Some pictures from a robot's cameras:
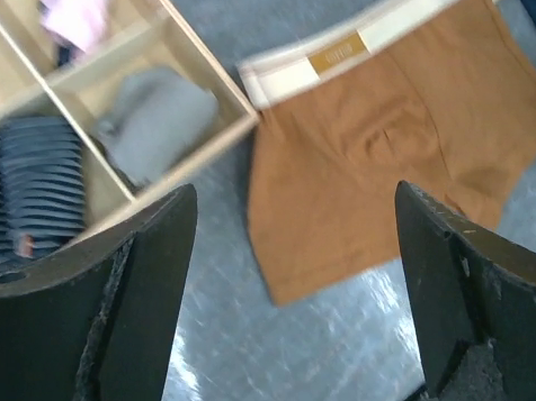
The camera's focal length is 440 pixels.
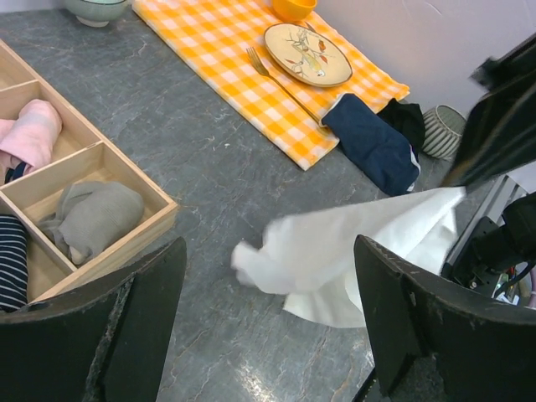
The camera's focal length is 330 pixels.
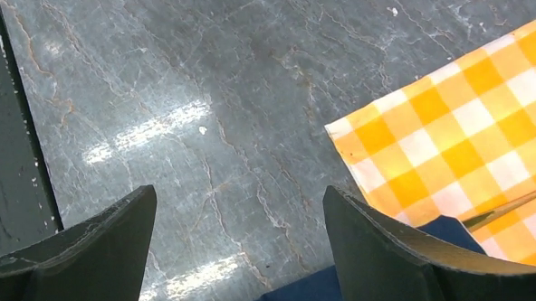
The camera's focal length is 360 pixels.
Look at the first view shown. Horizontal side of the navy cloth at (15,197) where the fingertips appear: right
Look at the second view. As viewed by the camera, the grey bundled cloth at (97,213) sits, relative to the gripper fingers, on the left.
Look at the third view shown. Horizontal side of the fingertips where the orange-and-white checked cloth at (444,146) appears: right
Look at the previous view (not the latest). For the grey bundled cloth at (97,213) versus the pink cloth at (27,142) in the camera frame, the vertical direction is down.
